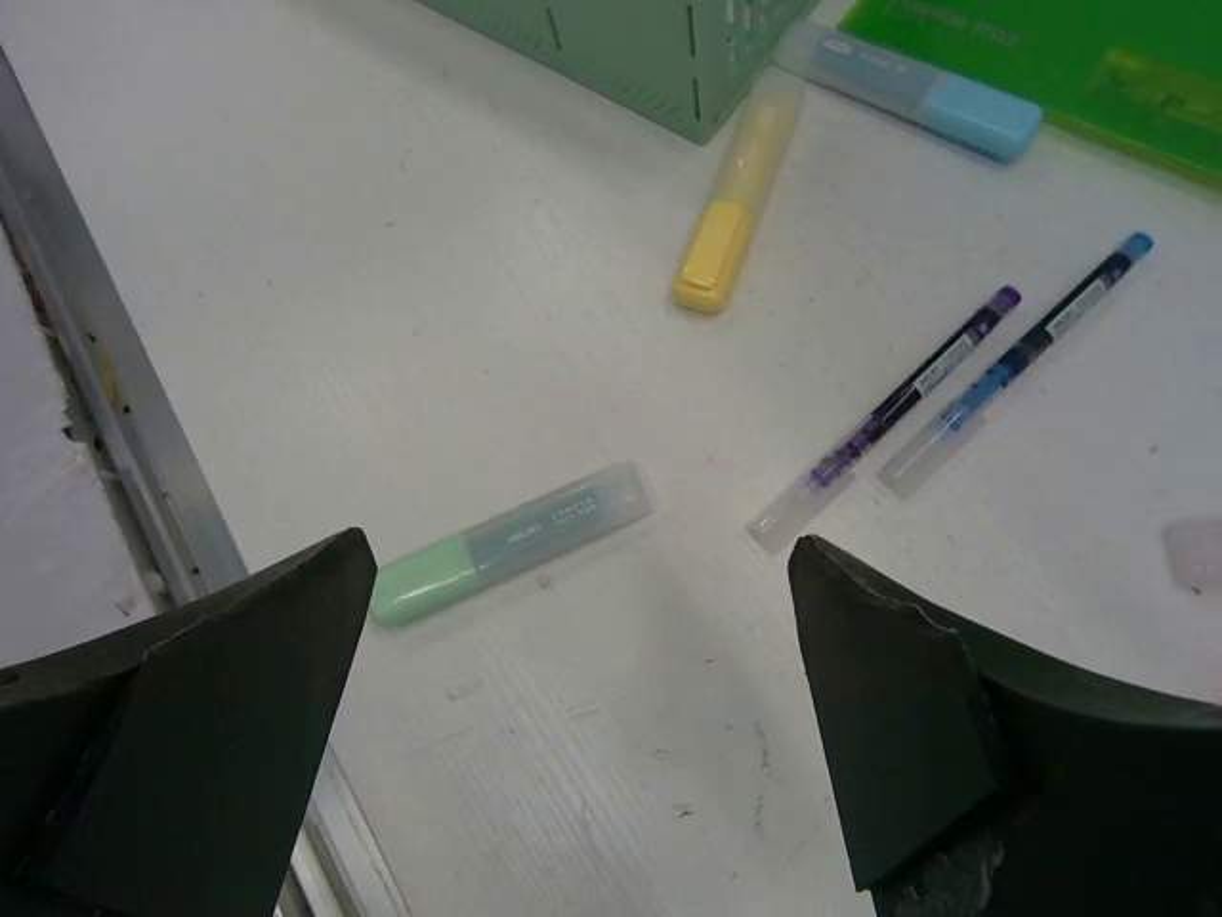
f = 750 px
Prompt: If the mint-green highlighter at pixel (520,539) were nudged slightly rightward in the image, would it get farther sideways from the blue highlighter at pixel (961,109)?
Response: No.

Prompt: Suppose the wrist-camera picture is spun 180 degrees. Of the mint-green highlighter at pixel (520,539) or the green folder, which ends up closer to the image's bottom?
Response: The green folder.

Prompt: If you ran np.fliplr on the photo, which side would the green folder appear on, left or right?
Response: Left.

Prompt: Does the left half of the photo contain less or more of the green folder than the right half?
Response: Less.

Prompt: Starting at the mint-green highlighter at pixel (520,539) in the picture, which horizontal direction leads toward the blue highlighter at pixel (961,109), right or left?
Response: Right.

